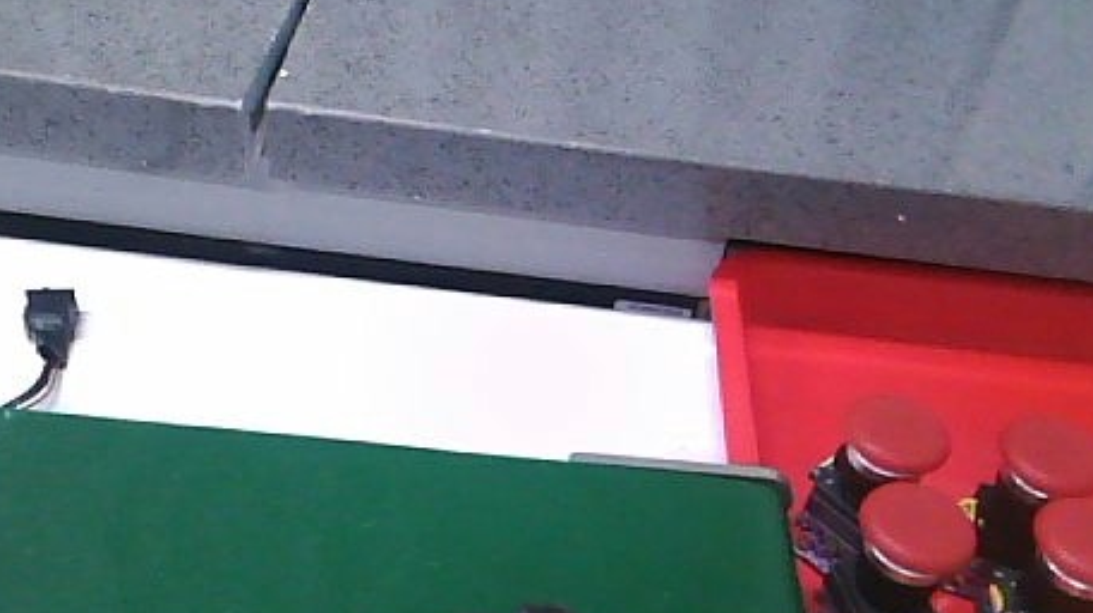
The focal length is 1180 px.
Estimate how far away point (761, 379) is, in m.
0.552
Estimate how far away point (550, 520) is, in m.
0.391
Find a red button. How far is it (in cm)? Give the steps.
Location: (919, 532)
Opposite edges: (874, 491), (955, 572)
Size in pixels = √((955 − 874)² + (572 − 491)²) = 115 px
Actual size ≈ 3.6 cm
Distance = focal length × actual size / size in pixels = 1180 × 3.6 / 115 = 36.9 cm
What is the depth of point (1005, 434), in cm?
43.4
